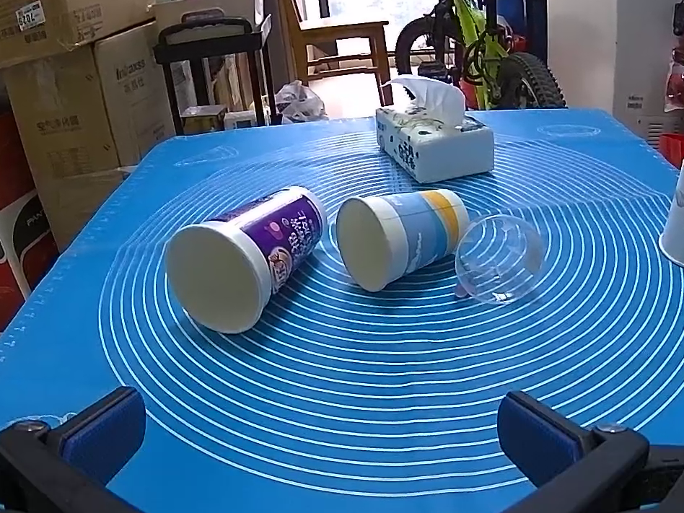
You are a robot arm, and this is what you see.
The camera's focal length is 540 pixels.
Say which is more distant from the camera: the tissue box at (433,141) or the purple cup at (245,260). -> The tissue box is the more distant one.
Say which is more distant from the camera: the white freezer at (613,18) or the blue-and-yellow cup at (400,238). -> The white freezer is the more distant one.
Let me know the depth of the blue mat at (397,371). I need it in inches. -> 12.9 in.
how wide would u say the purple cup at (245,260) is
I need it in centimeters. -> Best guess: 6.9 cm.
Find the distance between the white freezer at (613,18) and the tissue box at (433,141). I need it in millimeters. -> Somewhere around 1189 mm.
